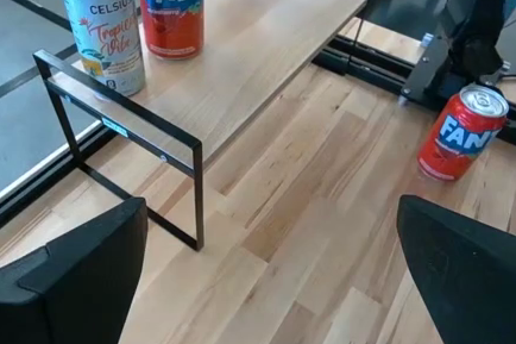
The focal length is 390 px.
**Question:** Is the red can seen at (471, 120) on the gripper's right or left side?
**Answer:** Confirmed: right.

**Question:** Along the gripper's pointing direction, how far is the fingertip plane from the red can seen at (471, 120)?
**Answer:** 13.2 inches more.

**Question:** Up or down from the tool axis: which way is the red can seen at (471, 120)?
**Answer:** The gripper should go down.

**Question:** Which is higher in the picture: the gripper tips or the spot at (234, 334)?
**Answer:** The gripper tips are higher in the picture.

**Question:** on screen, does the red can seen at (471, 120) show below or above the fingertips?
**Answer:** The red can seen at (471, 120) appears above the fingertips in the photo.

